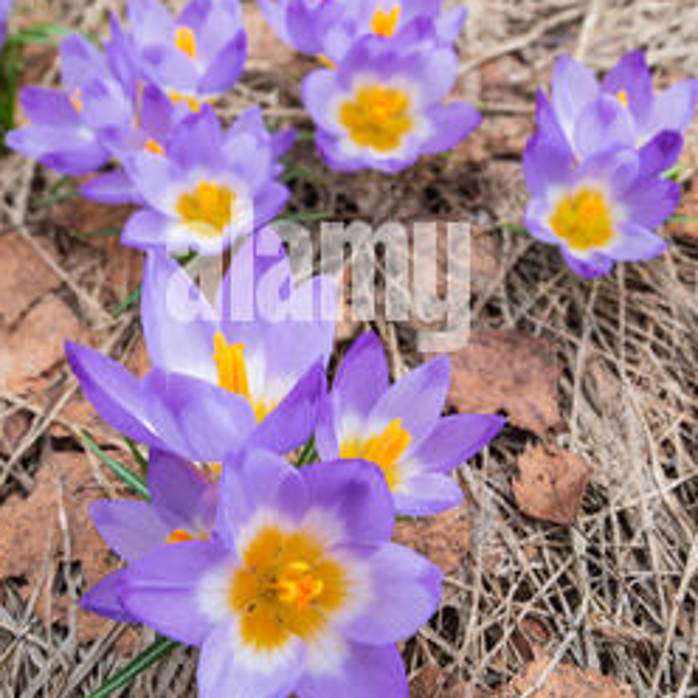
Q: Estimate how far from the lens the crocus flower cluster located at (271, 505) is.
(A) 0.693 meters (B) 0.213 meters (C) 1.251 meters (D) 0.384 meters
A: (B)
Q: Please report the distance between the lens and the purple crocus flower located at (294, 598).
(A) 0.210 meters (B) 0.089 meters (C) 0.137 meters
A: (A)
